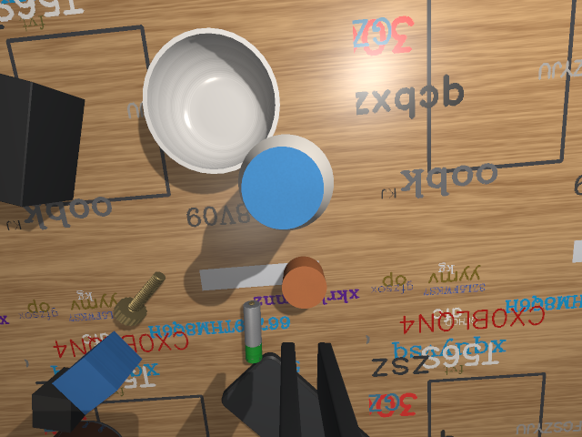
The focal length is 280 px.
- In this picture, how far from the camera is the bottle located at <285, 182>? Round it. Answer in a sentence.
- The bottle located at <285, 182> lies at roughly 10 centimeters from the camera.
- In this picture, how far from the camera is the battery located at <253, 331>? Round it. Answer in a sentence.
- The battery located at <253, 331> lies at roughly 23 centimeters from the camera.
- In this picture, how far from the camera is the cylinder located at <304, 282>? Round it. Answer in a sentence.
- The cylinder located at <304, 282> lies at roughly 21 centimeters from the camera.
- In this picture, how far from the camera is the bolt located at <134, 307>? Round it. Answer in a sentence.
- The bolt located at <134, 307> lies at roughly 22 centimeters from the camera.
